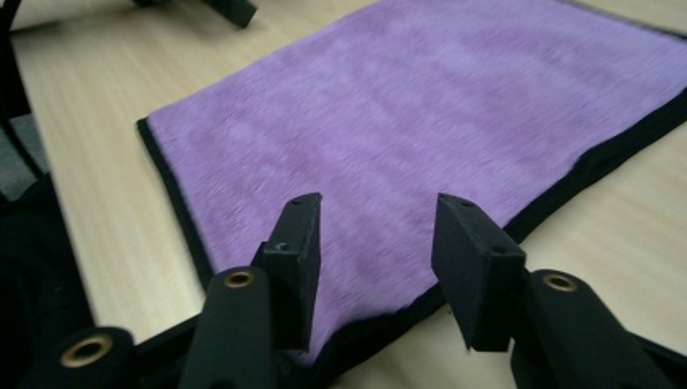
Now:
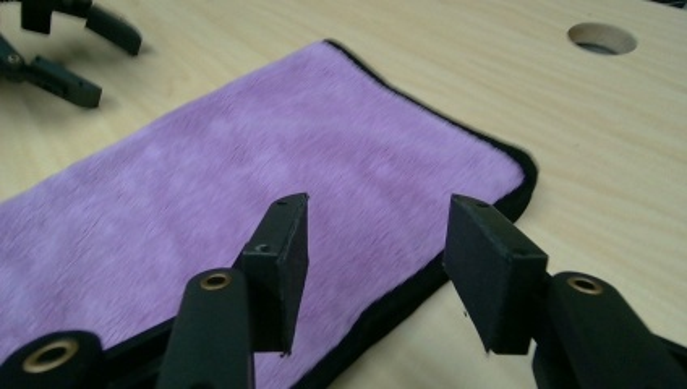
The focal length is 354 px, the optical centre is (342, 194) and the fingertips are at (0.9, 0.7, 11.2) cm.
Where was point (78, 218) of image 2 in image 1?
[290, 90]
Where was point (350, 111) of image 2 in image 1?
[522, 14]
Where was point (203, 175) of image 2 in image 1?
[393, 62]
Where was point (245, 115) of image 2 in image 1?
[420, 17]
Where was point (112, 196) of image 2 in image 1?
[315, 75]
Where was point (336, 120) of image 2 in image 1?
[511, 20]
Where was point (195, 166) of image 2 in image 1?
[382, 55]
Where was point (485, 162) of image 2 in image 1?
[674, 51]
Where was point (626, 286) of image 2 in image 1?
out of view
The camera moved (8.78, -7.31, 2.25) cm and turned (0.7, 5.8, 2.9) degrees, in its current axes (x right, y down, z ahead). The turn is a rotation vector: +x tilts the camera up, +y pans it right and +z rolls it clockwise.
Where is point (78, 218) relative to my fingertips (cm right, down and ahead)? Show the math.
Same point in image 1: (290, 90)
Lens distortion: small
Without the rotation = (290, 90) rotated by (-0.7, -5.8, -2.9) degrees = (248, 96)
Disparity in x = 248 − 78 = 170 px
Pixels from centre = 248 − 342 = -94 px
Depth = (focal length × move right − pixels from centre × move ahead) ÷ disparity = (354 × 8.78 − (-94) × 2.25) ÷ 170 = (3108.12 − (-211.5)) ÷ 170 = 3319.62 ÷ 170 = 19.5 cm
Right of the camera ≈ -14.7 cm
Down from the camera ≈ 1.3 cm
From the fingertips = (right, down, depth) − fingertips = (-14.7, 1.3, 19.5) − (0.9, 0.7, 11.2) = (-15.6, 0.6, 8.3) cm
Between the fingers? no
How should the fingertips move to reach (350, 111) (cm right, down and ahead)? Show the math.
Same point in image 1: (522, 14)
Lens distortion: small
Without the rotation = (522, 14) rotated by (-0.7, -5.8, -2.9) degrees = (469, 19)
Disparity in x = 469 − 350 = 119 px
Pixels from centre = 469 − 342 = 127 px
Depth = (focal length × move right − pixels from centre × move ahead) ÷ disparity = (354 × 8.78 − 127 × 2.25) ÷ 119 = (3108.12 − 285.75) ÷ 119 = 2822.37 ÷ 119 = 23.7 cm
Right of the camera = (x − centre x) × depth ÷ focal length = (350 − 342) × 23.7 ÷ 354 = 0.5 cm
Down from the camera = (y − centre y) × depth ÷ focal length = (111 − 194) × 23.7 ÷ 354 = -5.6 cm
From the fingertips = (right, down, depth) − fingertips = (0.5, -5.6, 23.7) − (0.9, 0.7, 11.2) = (-0.4, -6.3, 12.5) cm
Between the fingers? no
